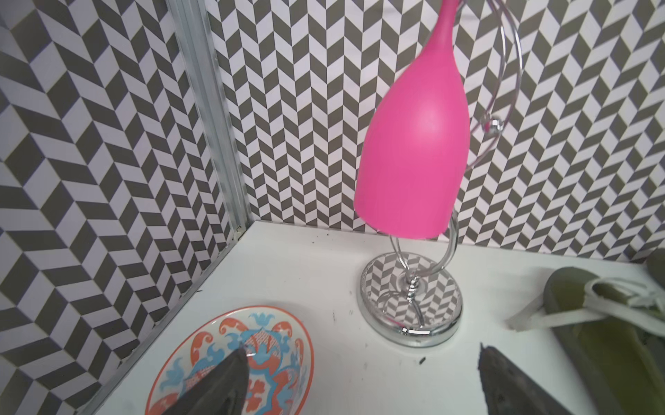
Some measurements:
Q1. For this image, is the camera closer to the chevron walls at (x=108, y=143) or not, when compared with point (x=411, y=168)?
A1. no

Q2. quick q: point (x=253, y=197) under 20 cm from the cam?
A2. no

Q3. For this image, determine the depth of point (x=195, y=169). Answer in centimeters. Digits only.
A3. 38.4

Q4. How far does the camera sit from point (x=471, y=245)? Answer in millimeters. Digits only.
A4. 457

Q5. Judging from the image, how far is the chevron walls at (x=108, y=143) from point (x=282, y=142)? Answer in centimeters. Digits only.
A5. 22.3

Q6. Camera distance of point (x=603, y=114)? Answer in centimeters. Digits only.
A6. 33.4

